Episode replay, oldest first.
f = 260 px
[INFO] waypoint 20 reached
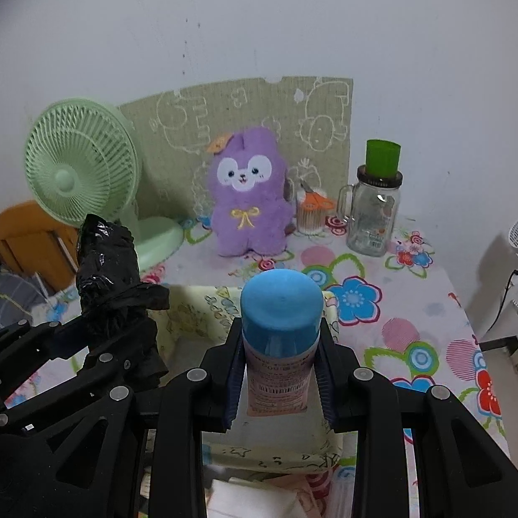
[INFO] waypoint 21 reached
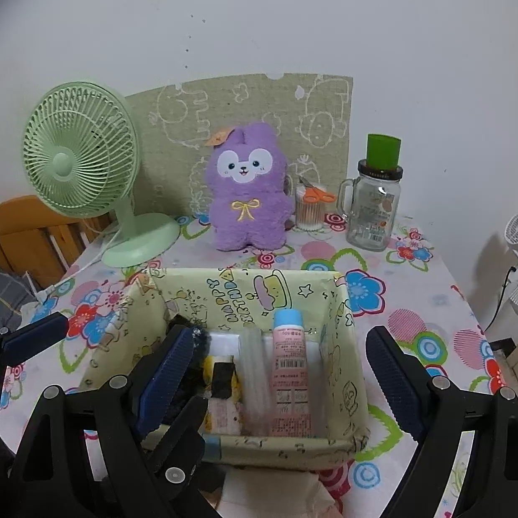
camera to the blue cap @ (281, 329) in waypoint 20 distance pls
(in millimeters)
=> approx. 74 millimeters
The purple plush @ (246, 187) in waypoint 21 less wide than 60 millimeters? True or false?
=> false
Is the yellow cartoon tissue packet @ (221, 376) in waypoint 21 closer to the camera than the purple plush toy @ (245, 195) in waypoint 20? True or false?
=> true
